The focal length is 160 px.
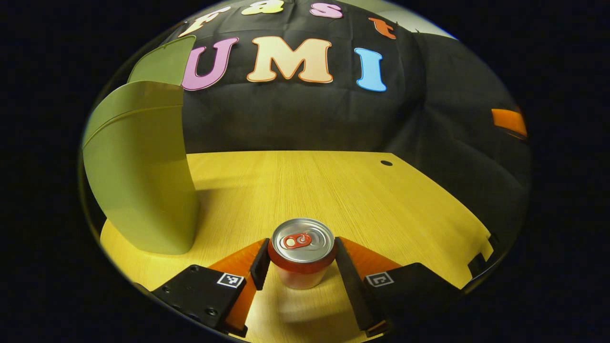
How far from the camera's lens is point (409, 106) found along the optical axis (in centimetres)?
53.2

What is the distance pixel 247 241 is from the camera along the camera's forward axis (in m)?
0.211

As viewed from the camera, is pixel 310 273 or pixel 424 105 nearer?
pixel 310 273

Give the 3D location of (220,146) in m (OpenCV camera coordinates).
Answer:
(-0.370, -0.135, 0.593)

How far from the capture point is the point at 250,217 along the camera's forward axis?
0.867 ft

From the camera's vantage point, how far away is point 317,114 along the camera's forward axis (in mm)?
572

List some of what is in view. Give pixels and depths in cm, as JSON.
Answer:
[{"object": "wooden table", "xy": [362, 191], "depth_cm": 36.6}]

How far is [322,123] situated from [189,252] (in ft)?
2.075

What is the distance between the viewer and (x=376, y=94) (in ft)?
1.718

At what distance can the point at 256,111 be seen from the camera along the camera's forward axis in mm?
534

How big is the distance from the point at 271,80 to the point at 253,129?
24.3cm

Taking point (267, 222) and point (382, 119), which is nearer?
point (267, 222)

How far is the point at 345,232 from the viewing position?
0.794 ft

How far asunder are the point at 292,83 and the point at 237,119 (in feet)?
0.904

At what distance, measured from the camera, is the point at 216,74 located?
406 mm

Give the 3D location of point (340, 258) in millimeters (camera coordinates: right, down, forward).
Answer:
(32, 85, 113)

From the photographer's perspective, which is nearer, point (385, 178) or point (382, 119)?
point (385, 178)

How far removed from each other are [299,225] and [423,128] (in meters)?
0.766
